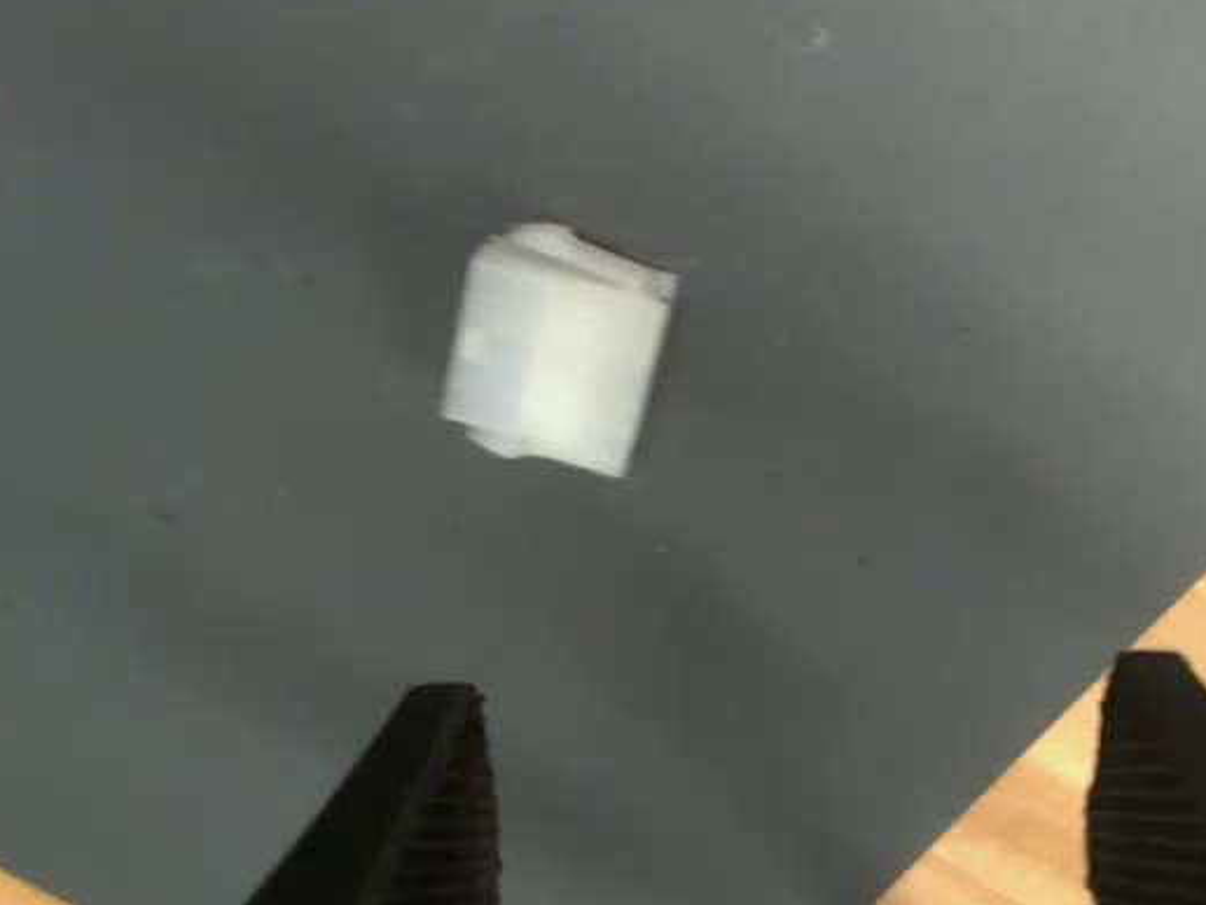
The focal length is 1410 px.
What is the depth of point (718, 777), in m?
0.214
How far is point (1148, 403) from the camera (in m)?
0.183
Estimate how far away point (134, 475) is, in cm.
20.0
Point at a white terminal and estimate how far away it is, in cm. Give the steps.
Pixel: (564, 319)
Edge pixels: (527, 455), (581, 242)
Size in the image = sqrt((581 - 527)^2 + (455 - 242)^2) = 220 px
Real size ≈ 2.8 cm
Depth = focal length * real size / size in the image = 1410 * 2.8 / 220 = 17.9 cm
